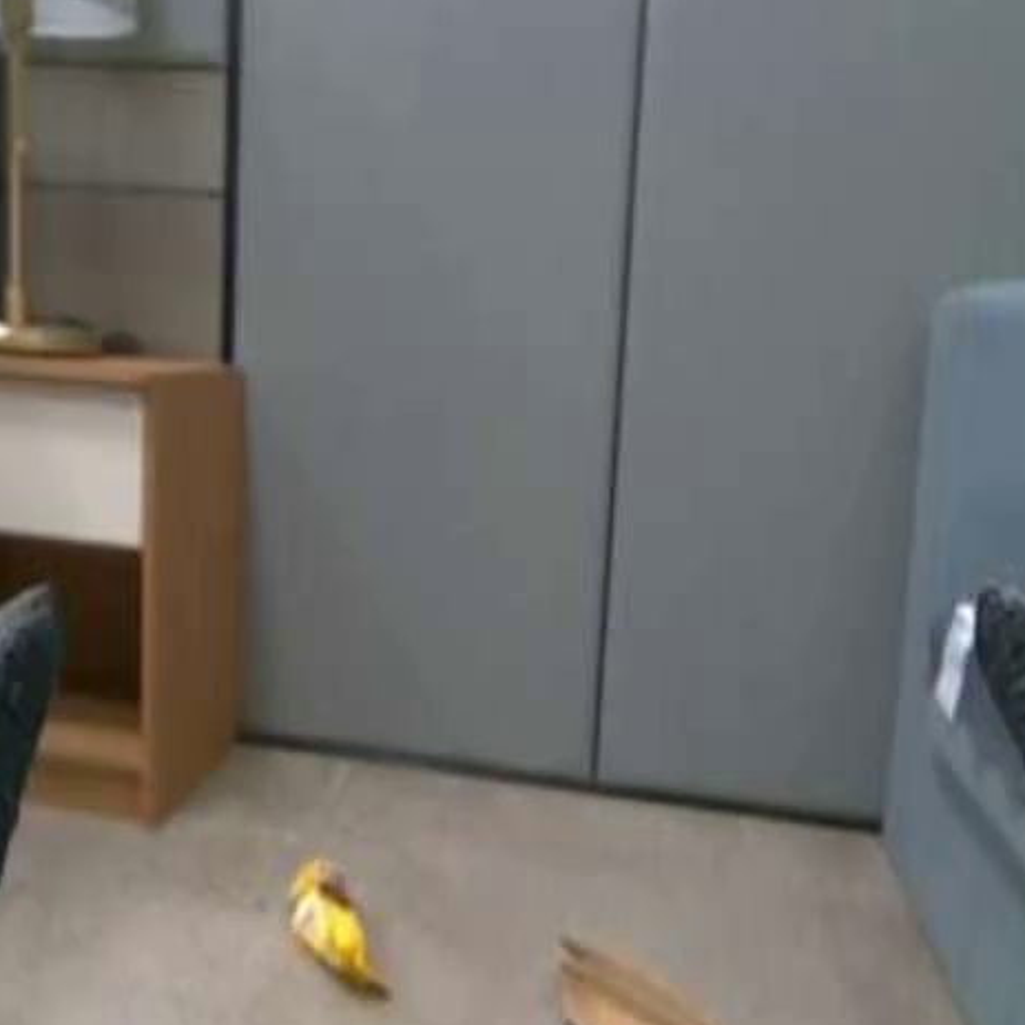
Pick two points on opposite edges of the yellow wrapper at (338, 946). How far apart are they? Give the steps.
Physical span ≈ 12.8 cm
Opposite edges: (299, 869), (361, 992)
Span in the image = √((361 − 299)² + (992 − 869)²) = 138 px
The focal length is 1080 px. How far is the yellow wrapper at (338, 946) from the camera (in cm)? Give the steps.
Depth = focal length × physical span ÷ span in the image = 1080 × 12.8 ÷ 138 = 100.2 cm
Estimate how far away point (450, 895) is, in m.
1.186
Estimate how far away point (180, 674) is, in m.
1.325
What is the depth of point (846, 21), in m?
1.293
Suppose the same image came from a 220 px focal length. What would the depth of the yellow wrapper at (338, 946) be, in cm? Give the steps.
Depth = focal length × physical span ÷ span in the image = 220 × 12.8 ÷ 138 = 20.4 cm
